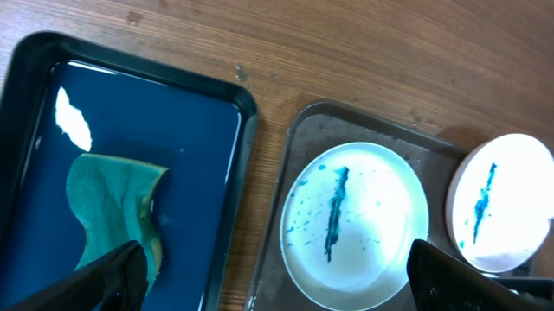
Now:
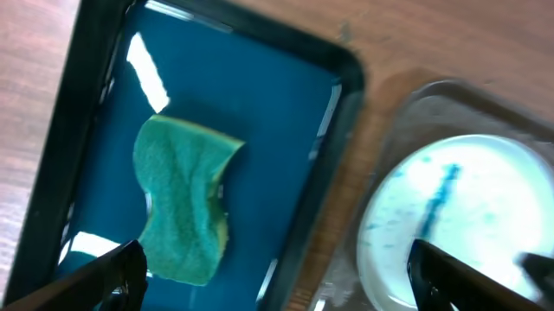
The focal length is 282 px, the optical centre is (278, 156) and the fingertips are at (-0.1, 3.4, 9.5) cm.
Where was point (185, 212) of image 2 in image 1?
[119, 233]
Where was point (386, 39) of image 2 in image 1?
[274, 75]
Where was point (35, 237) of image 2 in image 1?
out of view
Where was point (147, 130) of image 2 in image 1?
[78, 166]
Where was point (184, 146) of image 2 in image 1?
[114, 176]
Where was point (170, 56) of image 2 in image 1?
[94, 104]
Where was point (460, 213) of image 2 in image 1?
[358, 205]
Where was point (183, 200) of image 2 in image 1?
[117, 223]
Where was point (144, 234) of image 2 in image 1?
[81, 261]
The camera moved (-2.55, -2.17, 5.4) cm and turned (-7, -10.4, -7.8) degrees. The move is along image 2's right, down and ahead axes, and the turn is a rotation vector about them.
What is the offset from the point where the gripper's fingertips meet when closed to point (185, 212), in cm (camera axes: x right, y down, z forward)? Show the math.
In image 1: (119, 233)
Lens distortion: small
Corrected for the turn = (119, 233) rotated by (7, 10.4, 7.8) degrees = (177, 176)
Disparity in y = 176 − 212 = -36 px
Pixels from centre = 176 − 156 = 20 px
Depth = (focal length × move down − pixels from centre × move ahead) ÷ disparity = (282 × (-2.17) − 20 × 5.4) ÷ (-36) = (-611.94 − 108) ÷ (-36) = -719.94 ÷ (-36) = 20.0 cm
Right of the camera = (x − centre x) × depth ÷ focal length = (185 − 278) × 20.0 ÷ 282 = -6.6 cm
Down from the camera = (y − centre y) × depth ÷ focal length = (212 − 156) × 20.0 ÷ 282 = 4.0 cm
Offset = (right, down, depth) − fingertips = (-6.6, 4.0, 20.0) − (-0.1, 3.4, 9.5) = (-6.5, 0.6, 10.5) cm
Would the fingertips close on that exact spot? no
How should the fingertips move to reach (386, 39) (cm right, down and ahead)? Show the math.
In image 1: (274, 75)
Lens distortion: small
Corrected for the turn = (274, 75) rotated by (7, 10.4, 7.8) degrees = (341, 38)
Disparity in x = 341 − 386 = -45 px
Pixels from centre = 341 − 278 = 63 px
Depth = (focal length × move right − pixels from centre × move ahead) ÷ disparity = (282 × (-2.55) − 63 × 5.4) ÷ (-45) = (-719.1 − 340.2) ÷ (-45) = -1059.3 ÷ (-45) = 23.5 cm
Right of the camera = (x − centre x) × depth ÷ focal length = (386 − 278) × 23.5 ÷ 282 = 9.0 cm
Down from the camera = (y − centre y) × depth ÷ focal length = (39 − 156) × 23.5 ÷ 282 = -9.8 cm
Offset = (right, down, depth) − fingertips = (9.0, -9.8, 23.5) − (-0.1, 3.4, 9.5) = (9.1, -13.2, 14.0) cm
Would the fingertips close on that exact spot? no
